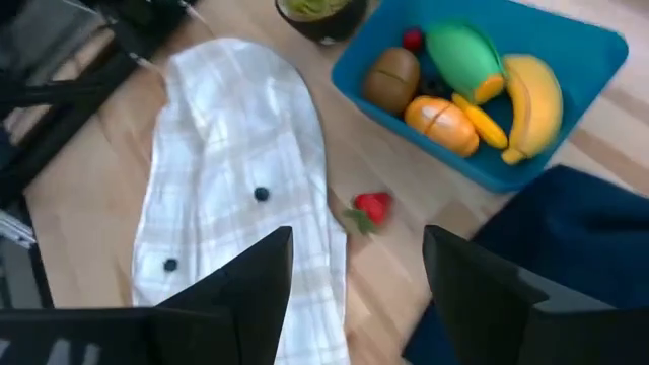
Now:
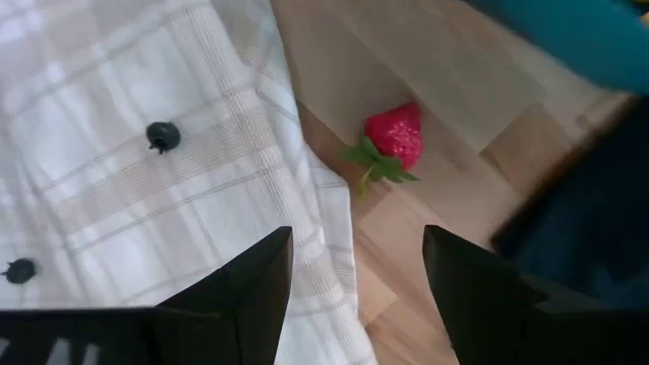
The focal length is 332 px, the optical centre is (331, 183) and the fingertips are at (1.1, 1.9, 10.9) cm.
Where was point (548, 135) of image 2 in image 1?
[464, 215]
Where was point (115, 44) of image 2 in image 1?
[253, 154]
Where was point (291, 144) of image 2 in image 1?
[318, 203]
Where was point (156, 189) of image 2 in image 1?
[250, 222]
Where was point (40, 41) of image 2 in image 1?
[225, 151]
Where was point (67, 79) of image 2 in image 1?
[230, 167]
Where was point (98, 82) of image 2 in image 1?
[241, 169]
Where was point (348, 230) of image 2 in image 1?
[342, 259]
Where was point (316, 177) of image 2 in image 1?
[330, 225]
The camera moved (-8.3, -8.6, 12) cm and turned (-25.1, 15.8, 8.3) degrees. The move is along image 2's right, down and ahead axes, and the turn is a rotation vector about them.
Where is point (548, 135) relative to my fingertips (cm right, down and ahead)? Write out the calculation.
Match in image 1: (464, 215)
Lens distortion: small
Without the rotation = (464, 215) rotated by (25.1, -15.8, -8.3) degrees = (363, 54)
Parallax in x = 363 - 548 = -185 px
Pixels from centre = 363 - 331 = 32 px
Depth = (focal length · move right - pixels from centre · move ahead) / parallax = (332 · (-8.3) - 32 · 12) / (-185) = (-2755.6 - 384) / (-185) = -3139.6 / (-185) = 17.0 cm
Right of the camera ≈ 11.3 cm
Down from the camera ≈ -2.5 cm
Offset = (right, down, depth) - fingertips = (11.3, -2.5, 17.0) - (1.1, 1.9, 10.9) = (10.2, -4.4, 6.1) cm
Between the fingers? no
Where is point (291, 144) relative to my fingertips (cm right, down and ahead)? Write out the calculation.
Match in image 1: (318, 203)
Lens distortion: small
Without the rotation = (318, 203) rotated by (25.1, -15.8, -8.3) degrees = (209, 57)
Parallax in y = 57 - 144 = -87 px
Pixels from centre = 57 - 183 = -126 px
Depth = (focal length · move down - pixels from centre · move ahead) / parallax = (332 · (-8.6) - (-126) · 12) / (-87) = (-2855.2 - (-1512)) / (-87) = -1343.2 / (-87) = 15.4 cm
Right of the camera = (x - centre x) · depth / focal length = (291 - 331) · 15.4 / 332 = -1.9 cm
Down from the camera = (y - centre y) · depth / focal length = (144 - 183) · 15.4 / 332 = -1.8 cm
Offset = (right, down, depth) - fingertips = (-1.9, -1.8, 15.4) - (1.1, 1.9, 10.9) = (-3.0, -3.7, 4.5) cm
Between the fingers? no
